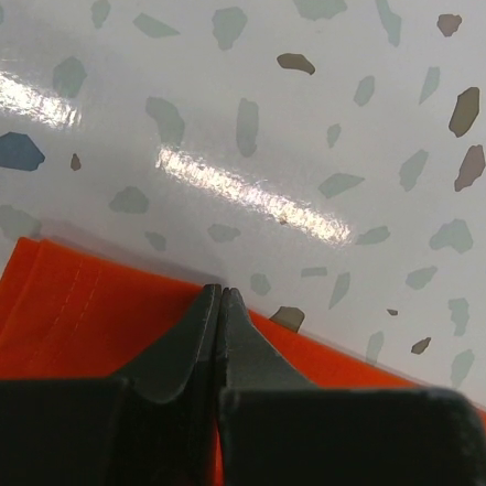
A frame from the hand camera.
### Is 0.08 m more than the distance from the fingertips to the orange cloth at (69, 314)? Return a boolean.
True

